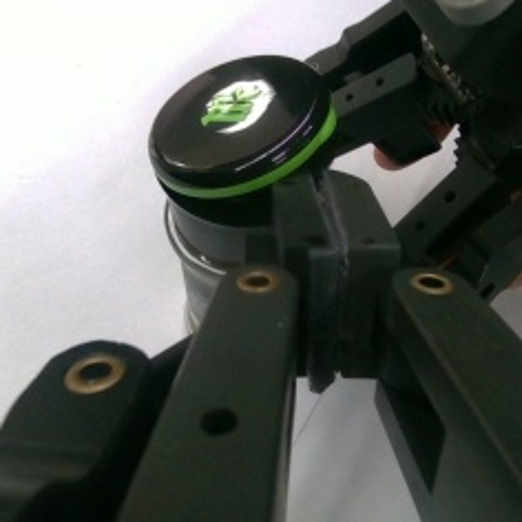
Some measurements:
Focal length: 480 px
<question>How wide does the hand have to open to take the black lid?
A: 41mm
B: 9mm
C: 89mm
D: 19mm</question>
<answer>A</answer>
<question>Tell me how far into the scene the black lid sits, measured from the camera.
A: 103mm
B: 170mm</question>
<answer>A</answer>
